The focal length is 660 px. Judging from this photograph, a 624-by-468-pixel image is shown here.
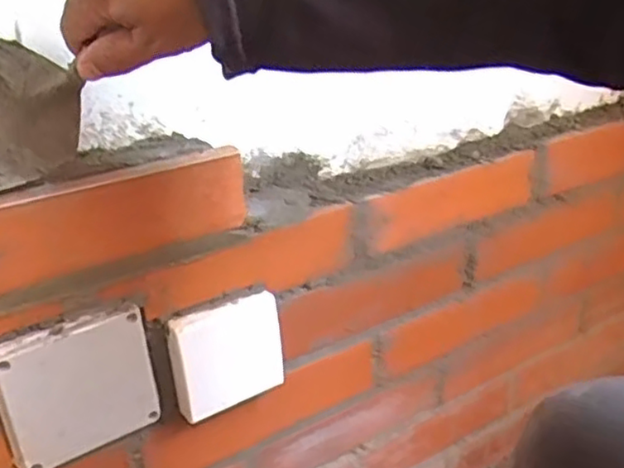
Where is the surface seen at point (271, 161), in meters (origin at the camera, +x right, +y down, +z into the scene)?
(-0.034, -0.060, 0.555)

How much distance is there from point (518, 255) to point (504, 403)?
21.3 centimetres

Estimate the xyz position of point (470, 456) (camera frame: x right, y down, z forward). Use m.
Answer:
(0.192, 0.271, 0.807)

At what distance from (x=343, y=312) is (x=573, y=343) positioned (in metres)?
0.412

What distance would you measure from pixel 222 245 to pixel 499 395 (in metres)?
0.471

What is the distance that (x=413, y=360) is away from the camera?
681 millimetres

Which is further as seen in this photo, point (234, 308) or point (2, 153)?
point (234, 308)

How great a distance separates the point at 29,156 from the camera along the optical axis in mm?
417

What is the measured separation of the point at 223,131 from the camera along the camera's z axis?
52.4 cm

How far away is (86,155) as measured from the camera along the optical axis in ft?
1.526

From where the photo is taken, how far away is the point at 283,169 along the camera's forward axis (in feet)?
1.860

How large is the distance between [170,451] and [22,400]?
0.459 feet

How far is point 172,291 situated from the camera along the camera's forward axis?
499 mm

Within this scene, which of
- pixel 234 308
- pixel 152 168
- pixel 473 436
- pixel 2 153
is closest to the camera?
pixel 2 153

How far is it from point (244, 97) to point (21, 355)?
0.243 meters

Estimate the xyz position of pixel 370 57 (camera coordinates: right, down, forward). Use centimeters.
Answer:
(3.0, -9.2, 34.5)

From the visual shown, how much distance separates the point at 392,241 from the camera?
2.006 feet

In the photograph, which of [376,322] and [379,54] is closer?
[379,54]

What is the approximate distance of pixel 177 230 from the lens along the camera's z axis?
1.591 feet

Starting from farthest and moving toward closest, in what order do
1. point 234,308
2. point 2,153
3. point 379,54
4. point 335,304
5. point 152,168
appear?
1. point 335,304
2. point 234,308
3. point 152,168
4. point 2,153
5. point 379,54

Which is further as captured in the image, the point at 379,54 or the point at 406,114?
the point at 406,114

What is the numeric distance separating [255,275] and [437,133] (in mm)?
246

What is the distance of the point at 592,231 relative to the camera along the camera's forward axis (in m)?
0.780
